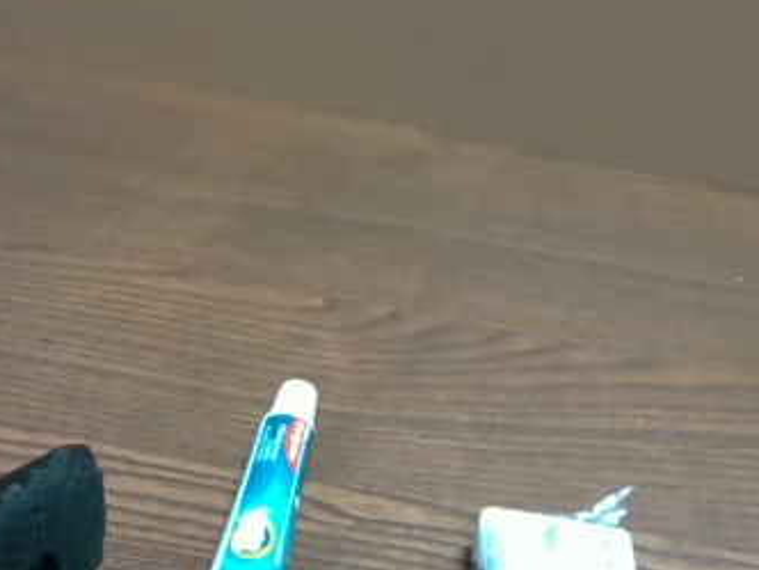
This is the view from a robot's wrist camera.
Could you estimate how far the toothpaste tube near (x=268, y=491) is from the fingertips of the gripper?
A: 198 mm B: 302 mm
Answer:
A
